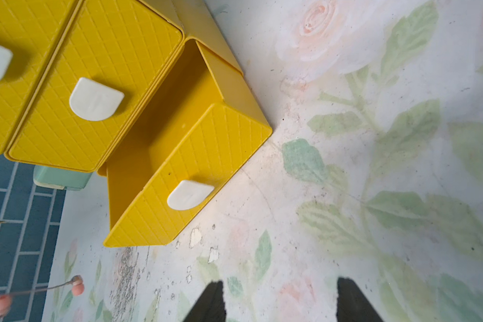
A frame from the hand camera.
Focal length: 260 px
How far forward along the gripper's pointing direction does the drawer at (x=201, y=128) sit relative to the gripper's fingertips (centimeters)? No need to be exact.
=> approximately 12 cm
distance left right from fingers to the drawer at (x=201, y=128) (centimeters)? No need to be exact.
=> left: 6 cm
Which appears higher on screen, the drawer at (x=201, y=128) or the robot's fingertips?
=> the drawer at (x=201, y=128)
